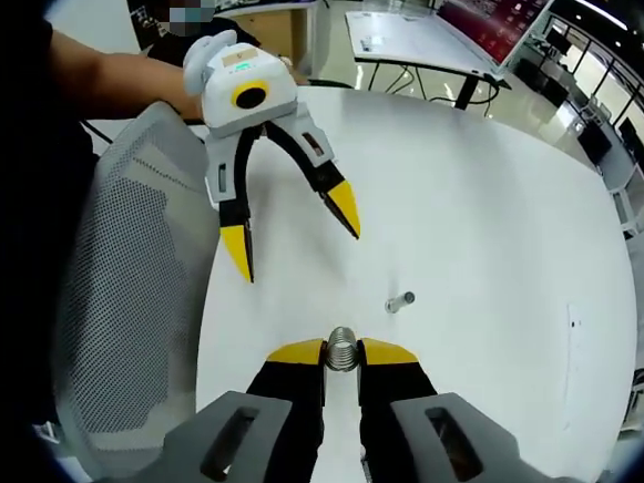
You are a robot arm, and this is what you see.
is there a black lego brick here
No.

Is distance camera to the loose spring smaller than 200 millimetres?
Yes.

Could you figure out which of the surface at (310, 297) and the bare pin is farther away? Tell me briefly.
The surface at (310, 297) is further away.

